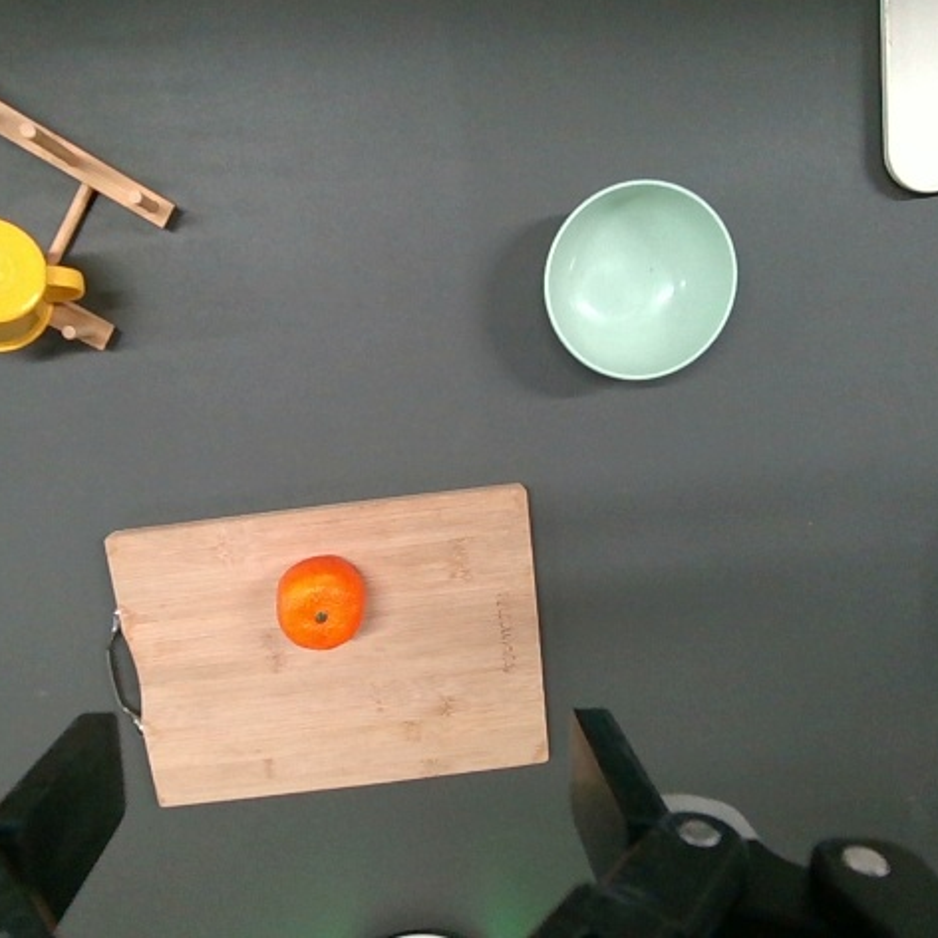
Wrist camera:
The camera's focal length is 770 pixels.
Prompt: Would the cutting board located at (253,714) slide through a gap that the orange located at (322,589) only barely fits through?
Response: no

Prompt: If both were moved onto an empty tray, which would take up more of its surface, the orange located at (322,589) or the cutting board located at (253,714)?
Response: the cutting board

